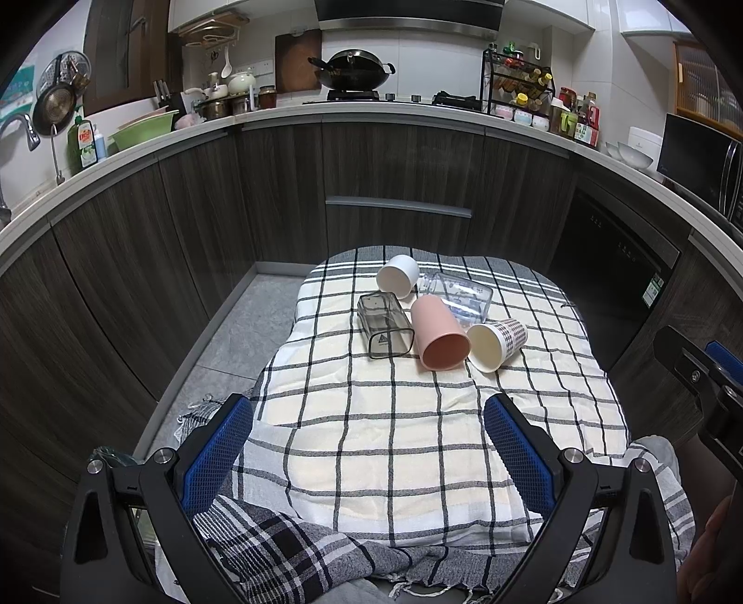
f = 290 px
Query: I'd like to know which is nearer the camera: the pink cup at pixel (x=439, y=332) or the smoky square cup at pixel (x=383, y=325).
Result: The pink cup
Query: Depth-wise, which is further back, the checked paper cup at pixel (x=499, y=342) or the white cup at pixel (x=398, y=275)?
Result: The white cup
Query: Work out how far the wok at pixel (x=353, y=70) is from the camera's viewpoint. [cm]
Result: Approximately 82.9 cm
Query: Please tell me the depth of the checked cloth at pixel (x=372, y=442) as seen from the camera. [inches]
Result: Approximately 12.6 in
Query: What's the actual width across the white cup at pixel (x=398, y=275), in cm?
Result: Approximately 6.5 cm
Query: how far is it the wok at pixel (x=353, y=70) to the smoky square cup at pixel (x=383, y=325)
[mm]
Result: Approximately 1070 mm
